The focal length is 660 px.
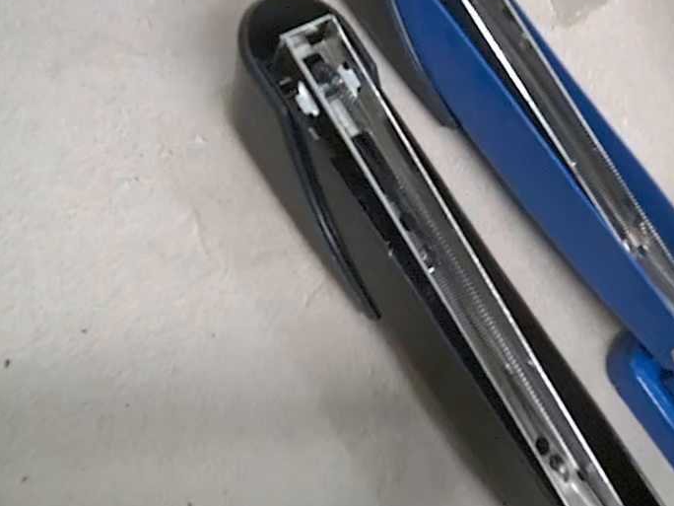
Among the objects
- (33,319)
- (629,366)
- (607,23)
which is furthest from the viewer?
(607,23)

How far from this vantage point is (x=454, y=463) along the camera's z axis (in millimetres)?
154

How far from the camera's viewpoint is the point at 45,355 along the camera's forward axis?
0.461ft

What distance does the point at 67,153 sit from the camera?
0.154 meters

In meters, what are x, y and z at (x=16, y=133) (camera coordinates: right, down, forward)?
(-0.065, -0.022, 0.153)

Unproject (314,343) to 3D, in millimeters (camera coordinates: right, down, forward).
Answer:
(-4, 20, 155)

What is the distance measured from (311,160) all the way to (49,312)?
61 mm

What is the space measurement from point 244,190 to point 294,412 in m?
0.050

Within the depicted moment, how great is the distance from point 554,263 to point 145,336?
106 mm

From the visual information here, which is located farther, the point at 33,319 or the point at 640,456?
the point at 640,456

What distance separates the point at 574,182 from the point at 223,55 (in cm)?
9.0

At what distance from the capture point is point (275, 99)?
0.147 metres

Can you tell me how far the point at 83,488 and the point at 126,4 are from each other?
0.102 m

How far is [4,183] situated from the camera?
14.9cm

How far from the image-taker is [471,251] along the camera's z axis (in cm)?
14.2

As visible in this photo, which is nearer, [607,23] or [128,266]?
[128,266]

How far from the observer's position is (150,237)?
153mm

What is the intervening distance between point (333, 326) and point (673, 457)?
100mm

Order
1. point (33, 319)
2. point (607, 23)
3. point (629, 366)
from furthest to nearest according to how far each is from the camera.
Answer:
point (607, 23) > point (629, 366) > point (33, 319)

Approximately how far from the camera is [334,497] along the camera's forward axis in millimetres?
145

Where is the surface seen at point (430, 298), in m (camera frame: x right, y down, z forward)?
(0.020, 0.009, 0.139)

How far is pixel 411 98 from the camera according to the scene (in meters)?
0.182
